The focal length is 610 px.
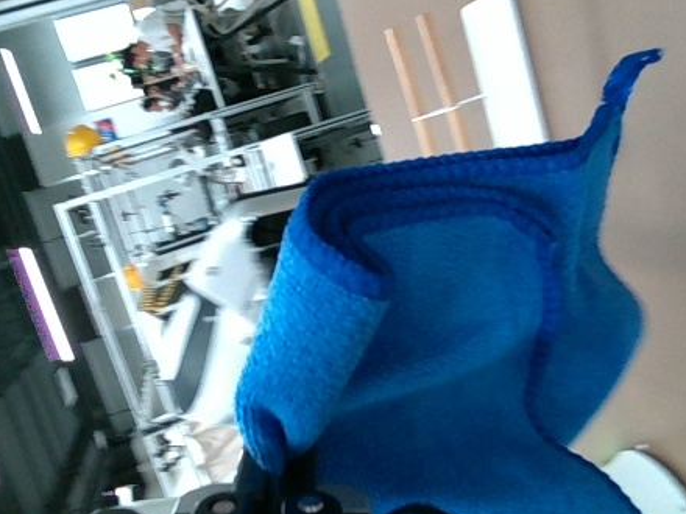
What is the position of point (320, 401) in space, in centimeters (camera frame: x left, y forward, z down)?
(0.5, 13.2, 3.1)

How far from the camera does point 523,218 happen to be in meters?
0.154

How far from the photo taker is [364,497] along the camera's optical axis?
0.129 metres

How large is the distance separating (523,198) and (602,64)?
562mm

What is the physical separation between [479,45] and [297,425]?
0.776 m

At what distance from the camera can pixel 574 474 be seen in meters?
0.165

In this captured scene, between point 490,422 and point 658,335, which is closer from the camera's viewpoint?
point 490,422

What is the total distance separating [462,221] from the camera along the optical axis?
0.496 feet

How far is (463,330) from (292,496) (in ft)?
0.207

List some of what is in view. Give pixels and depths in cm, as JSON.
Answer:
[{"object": "towel", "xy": [443, 329], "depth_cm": 15.8}]

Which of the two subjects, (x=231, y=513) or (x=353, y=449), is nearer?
(x=231, y=513)

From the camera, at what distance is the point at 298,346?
0.421 feet

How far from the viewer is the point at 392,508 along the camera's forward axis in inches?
6.07

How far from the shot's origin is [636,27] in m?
0.575

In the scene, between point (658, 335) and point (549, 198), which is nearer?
point (549, 198)

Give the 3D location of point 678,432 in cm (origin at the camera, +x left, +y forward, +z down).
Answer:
(-39.3, 72.1, 20.5)

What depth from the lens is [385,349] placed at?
0.509 ft

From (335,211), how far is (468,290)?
4.2 centimetres
